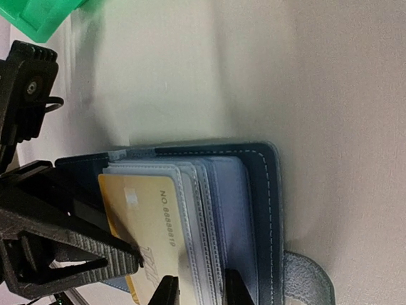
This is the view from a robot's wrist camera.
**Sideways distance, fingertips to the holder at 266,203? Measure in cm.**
2.5 centimetres to the right

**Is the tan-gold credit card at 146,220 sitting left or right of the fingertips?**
left

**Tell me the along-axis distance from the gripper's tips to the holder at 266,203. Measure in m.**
0.006 metres

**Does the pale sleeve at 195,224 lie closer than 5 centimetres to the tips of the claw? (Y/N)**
Y

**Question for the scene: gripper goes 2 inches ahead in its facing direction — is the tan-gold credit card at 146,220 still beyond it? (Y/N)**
N

